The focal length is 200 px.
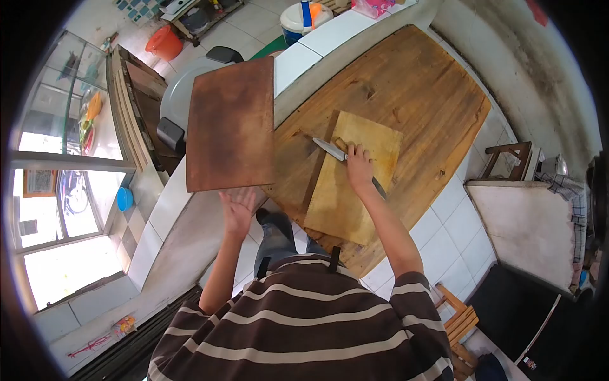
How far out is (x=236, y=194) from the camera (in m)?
0.546

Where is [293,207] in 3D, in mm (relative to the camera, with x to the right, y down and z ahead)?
(-51, 30, 661)

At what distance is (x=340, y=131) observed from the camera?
0.602m

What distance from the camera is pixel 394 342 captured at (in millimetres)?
194

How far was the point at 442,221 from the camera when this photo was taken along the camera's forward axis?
139.0 cm

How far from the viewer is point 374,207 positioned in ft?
1.504

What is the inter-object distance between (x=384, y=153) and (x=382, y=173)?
0.224ft

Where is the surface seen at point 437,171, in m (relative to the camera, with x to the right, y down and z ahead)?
(0.492, -0.102, 0.627)

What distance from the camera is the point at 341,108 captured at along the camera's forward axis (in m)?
0.636

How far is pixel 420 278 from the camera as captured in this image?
303 millimetres

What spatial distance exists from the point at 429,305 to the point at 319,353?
195 millimetres

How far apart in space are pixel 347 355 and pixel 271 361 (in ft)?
0.312

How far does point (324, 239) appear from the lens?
67.2 centimetres

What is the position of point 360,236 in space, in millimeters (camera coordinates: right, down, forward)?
(171, 125, 618)

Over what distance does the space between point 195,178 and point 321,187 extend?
0.391 m

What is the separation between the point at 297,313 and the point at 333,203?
0.393 metres

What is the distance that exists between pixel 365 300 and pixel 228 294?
1.071 feet

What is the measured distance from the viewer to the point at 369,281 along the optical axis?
1443 millimetres
